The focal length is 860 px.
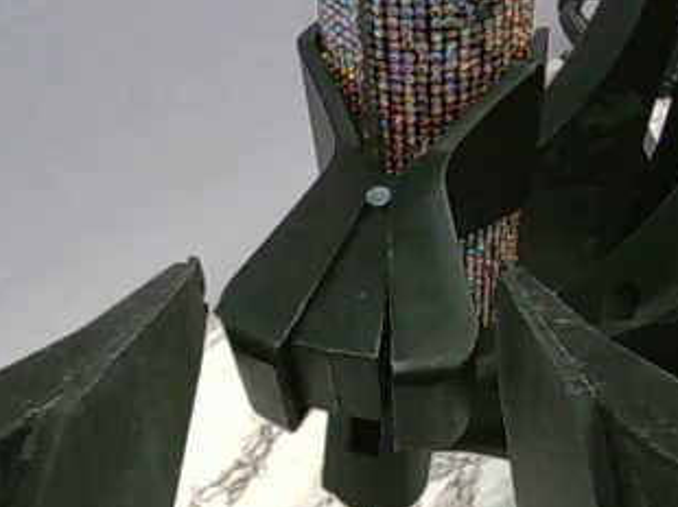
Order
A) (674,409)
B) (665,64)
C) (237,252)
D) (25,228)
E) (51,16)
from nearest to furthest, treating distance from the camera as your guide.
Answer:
(674,409) < (665,64) < (51,16) < (25,228) < (237,252)

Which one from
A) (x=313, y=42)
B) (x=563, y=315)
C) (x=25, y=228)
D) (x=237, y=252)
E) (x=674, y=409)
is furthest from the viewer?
(x=237, y=252)

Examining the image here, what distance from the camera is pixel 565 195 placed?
21.1 cm

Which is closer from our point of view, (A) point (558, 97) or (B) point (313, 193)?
(B) point (313, 193)

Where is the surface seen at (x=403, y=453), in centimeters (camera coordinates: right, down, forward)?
(1.2, 3.6, 15.8)

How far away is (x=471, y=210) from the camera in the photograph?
0.501 ft

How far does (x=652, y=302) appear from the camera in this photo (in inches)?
6.55

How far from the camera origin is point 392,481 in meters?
0.162

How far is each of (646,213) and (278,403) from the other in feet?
0.398

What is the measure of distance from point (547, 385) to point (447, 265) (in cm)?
2.7

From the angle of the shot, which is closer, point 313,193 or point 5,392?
point 5,392

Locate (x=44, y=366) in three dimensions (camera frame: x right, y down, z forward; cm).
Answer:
(-3.4, 1.3, 10.3)

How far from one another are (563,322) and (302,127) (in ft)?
1.496

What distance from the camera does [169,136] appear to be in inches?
18.22

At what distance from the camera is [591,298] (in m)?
0.180

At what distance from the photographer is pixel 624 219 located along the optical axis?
0.699 ft

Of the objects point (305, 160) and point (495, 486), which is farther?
point (305, 160)

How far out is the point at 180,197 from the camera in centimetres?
49.2

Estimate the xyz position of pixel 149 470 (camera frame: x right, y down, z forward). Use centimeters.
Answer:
(-2.6, 3.0, 12.2)

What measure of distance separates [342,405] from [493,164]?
0.050 m

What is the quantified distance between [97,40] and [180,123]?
7.9cm

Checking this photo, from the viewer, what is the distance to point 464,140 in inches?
5.46

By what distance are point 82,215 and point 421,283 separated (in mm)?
346
